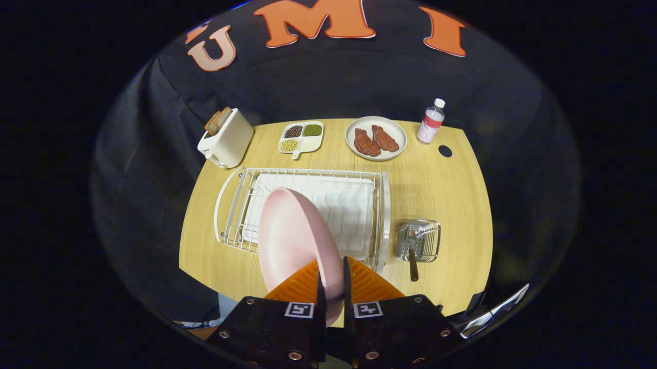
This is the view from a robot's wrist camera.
I want to know how far the wooden table at (451, 195) is from the camera. Reply in plain English. Answer: It's 0.404 metres away.
How far is it from the divided dish at (302, 137) over to the surface at (392, 148)? Reply in plain English. Answer: Straight line: 0.301 metres.
I'm wondering how far the wooden table at (451, 195) is from the surface at (294, 164). Reply in plain English. Answer: About 0.490 metres apart.
How far would I have to move to get from the small bottle at (431, 122) to the white toaster at (226, 139) in a straight line? Reply in plain English. Answer: Approximately 0.619 metres.
Tell me the distance from the viewpoint to the divided dish at (302, 137). Reply in plain English. Answer: It's roughly 0.539 metres from the lens.
Looking at this photo, is the white toaster at (226, 139) farther from the camera than the surface at (276, 125)? Answer yes or no. Answer: No
the camera and the surface at (272, 128) less than 0.29 metres apart? Answer yes or no. Answer: No
What is the depth value of the surface at (274, 97)? Reply in plain English. Answer: It's 0.556 metres away.
